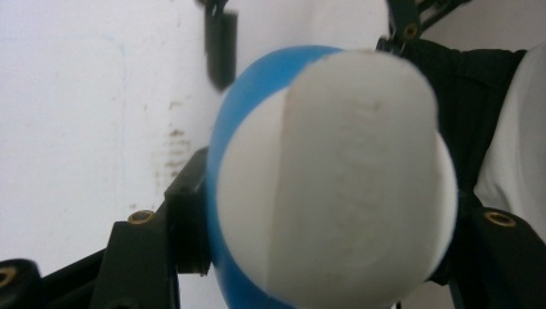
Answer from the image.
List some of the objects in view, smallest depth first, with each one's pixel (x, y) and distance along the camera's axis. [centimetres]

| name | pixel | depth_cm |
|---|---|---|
| white round object | [336, 189] | 7.3 |
| black fabric | [470, 88] | 39.7 |

